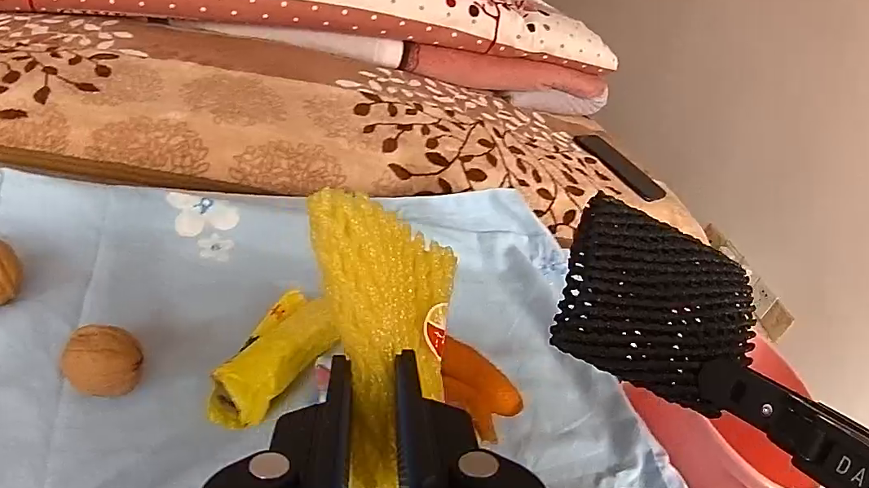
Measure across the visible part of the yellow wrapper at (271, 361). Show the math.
Physical size ≈ 2.9 cm
Edge pixels: (249, 339), (293, 383)
Size in pixels = √((293 − 249)² + (383 − 339)²) = 62 px
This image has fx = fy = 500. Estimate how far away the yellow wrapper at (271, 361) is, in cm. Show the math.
Distance from the camera = focal length × physical size / size in pixels = 500 × 2.9 / 62 = 23.4 cm
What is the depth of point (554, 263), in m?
0.399
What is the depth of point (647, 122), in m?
1.578
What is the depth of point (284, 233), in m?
0.327
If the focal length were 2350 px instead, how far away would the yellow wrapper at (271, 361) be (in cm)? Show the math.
Distance from the camera = focal length × physical size / size in pixels = 2350 × 2.9 / 62 = 109.9 cm
